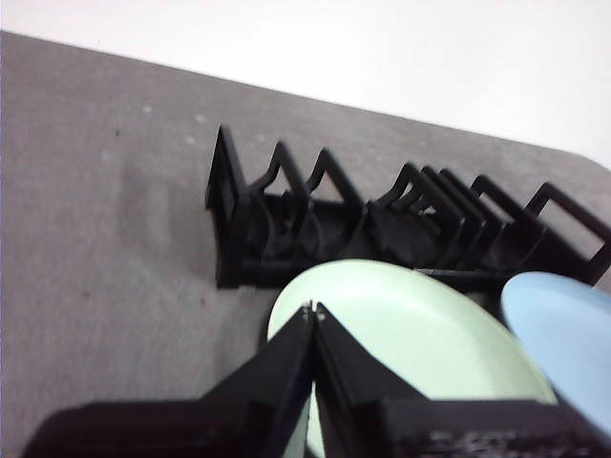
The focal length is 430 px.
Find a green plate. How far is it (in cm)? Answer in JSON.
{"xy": [421, 335], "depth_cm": 34.4}
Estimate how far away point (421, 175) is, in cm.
42.5
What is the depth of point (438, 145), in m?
0.763
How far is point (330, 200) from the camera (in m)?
0.440
